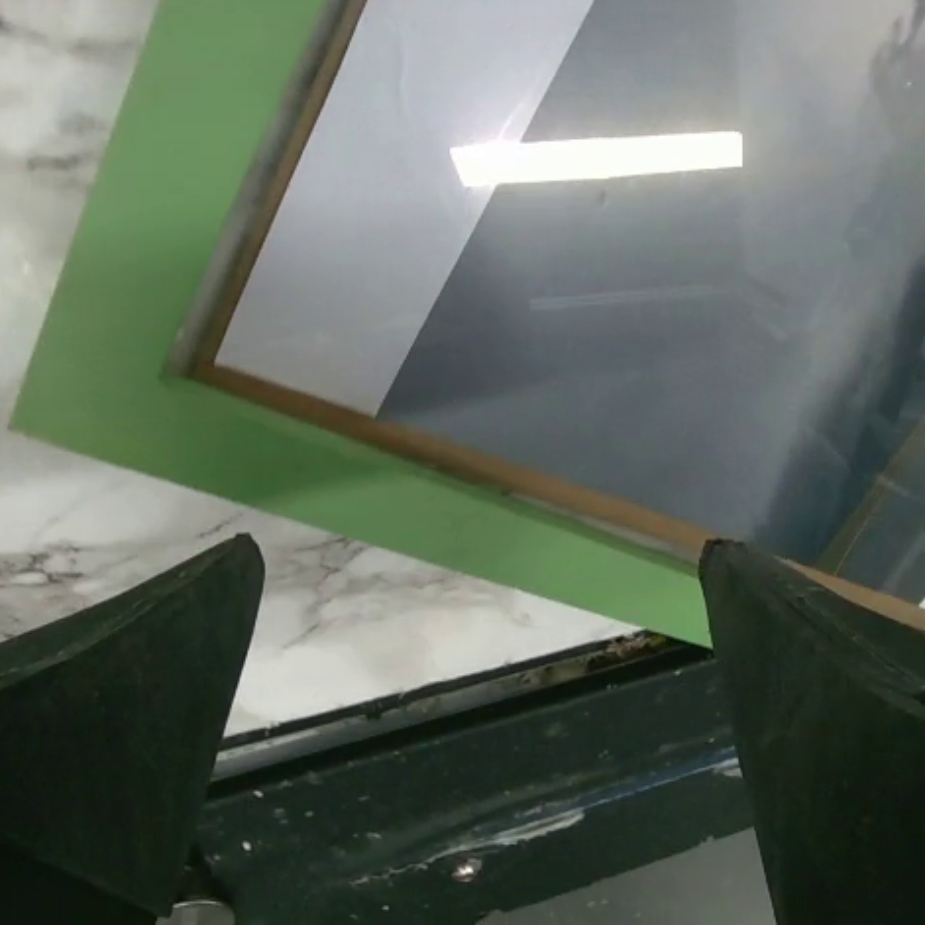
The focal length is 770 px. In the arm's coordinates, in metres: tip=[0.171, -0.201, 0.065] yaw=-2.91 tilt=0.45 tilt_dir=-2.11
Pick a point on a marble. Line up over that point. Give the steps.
Marble: pixel (14, 531)
Going straight down, the gripper lands at: (426, 432)
Error right in the image ~ -0.097 m
Error up in the image ~ -0.010 m
Image right, in the arm's axes = (cos(yaw), sin(yaw)) = (cos(-2.91), sin(-2.91)) = (-0.973, -0.230)
Image up, in the arm's axes = (-sin(yaw), cos(yaw)) = (0.230, -0.973)
Move = error right * image right + error up * image up = -0.097 * (-0.973, -0.230) + (-0.010) * (0.230, -0.973) = (0.092, 0.032) m
New position = tip + move = (0.171, -0.201) + (0.092, 0.032) = (0.263, -0.169) m
Length of the move = sqrt(0.092**2 + 0.032**2) = 0.097 m
Lined up already (within 0.02 m)? 0.097 >= 0.02, so no
